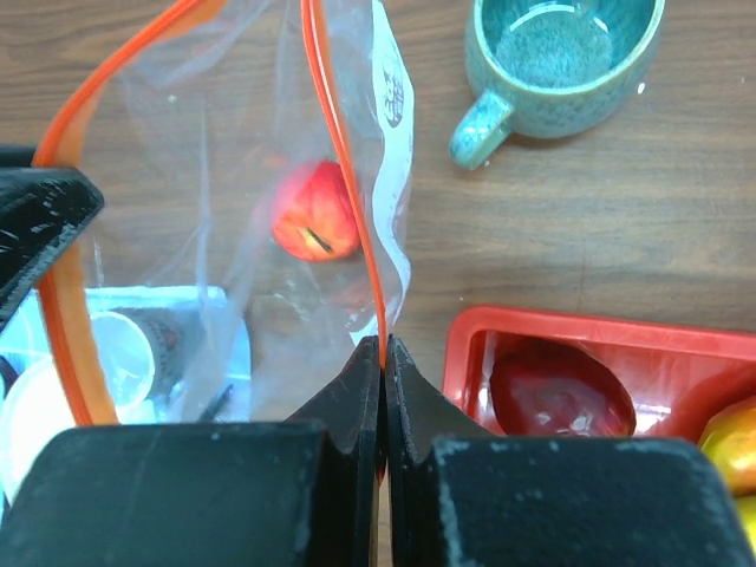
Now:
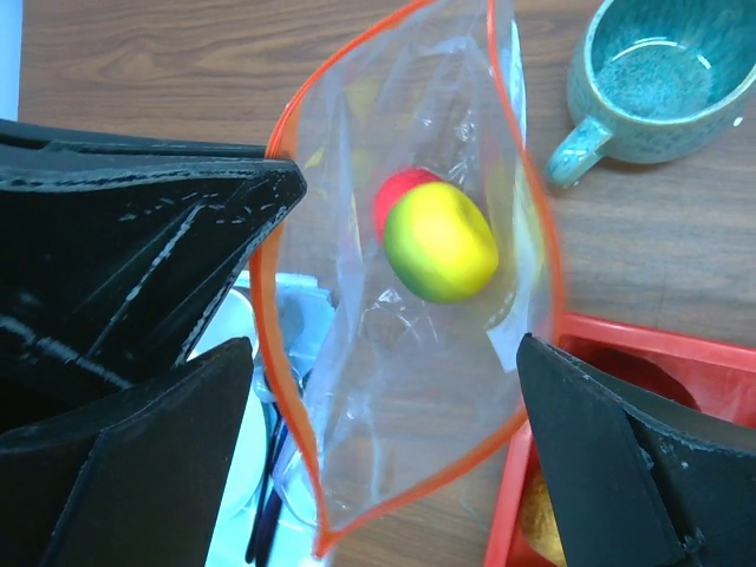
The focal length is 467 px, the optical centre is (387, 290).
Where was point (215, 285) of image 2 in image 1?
moved
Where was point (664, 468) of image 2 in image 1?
on the gripper
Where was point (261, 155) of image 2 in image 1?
[26, 163]
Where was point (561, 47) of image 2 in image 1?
[460, 17]
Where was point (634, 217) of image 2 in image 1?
[549, 196]
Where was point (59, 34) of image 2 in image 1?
out of view
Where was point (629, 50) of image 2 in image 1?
[527, 17]
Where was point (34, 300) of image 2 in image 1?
moved
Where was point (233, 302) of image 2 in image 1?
[117, 326]
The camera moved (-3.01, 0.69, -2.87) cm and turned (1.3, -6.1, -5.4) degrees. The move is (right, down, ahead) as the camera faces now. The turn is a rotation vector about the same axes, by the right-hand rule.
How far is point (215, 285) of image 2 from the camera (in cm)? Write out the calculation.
Same point in image 1: it moved, so can't triangulate
Depth ≈ 13.4 cm
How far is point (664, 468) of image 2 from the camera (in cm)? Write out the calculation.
Same point in image 1: it moves with the camera, so can't triangulate
Depth ≈ 7.1 cm
